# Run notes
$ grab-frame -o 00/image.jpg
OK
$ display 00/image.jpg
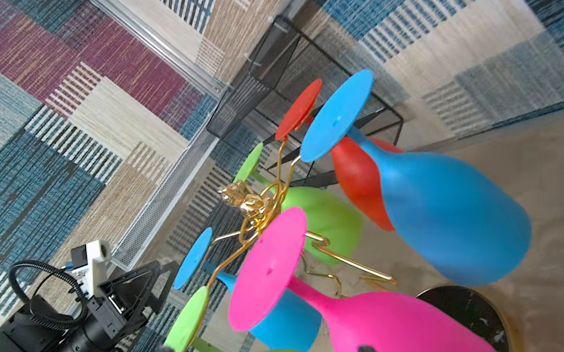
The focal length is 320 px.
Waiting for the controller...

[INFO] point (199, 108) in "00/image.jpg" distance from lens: 90 centimeters
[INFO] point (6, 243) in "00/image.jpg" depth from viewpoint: 66 centimeters
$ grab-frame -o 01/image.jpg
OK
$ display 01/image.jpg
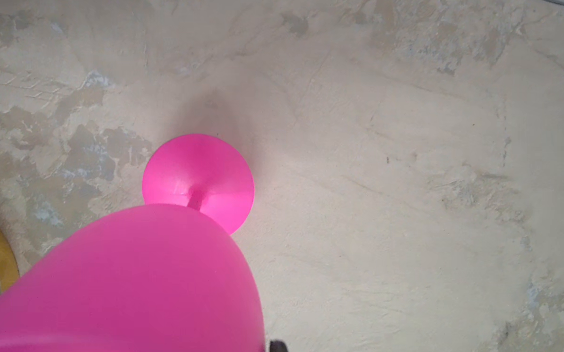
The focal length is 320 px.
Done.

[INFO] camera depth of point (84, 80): 24 centimeters
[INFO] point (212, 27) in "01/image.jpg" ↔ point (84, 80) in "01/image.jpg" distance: 11 centimeters
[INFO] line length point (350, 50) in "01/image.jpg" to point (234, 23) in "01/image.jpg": 10 centimeters
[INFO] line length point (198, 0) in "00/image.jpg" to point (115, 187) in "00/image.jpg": 45 centimeters
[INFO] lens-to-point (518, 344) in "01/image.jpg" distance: 30 centimeters
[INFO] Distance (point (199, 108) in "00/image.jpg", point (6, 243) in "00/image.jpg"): 54 centimeters
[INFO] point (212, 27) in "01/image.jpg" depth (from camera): 26 centimeters
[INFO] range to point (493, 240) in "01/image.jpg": 29 centimeters
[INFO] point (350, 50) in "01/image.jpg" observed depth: 28 centimeters
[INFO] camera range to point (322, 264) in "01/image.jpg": 27 centimeters
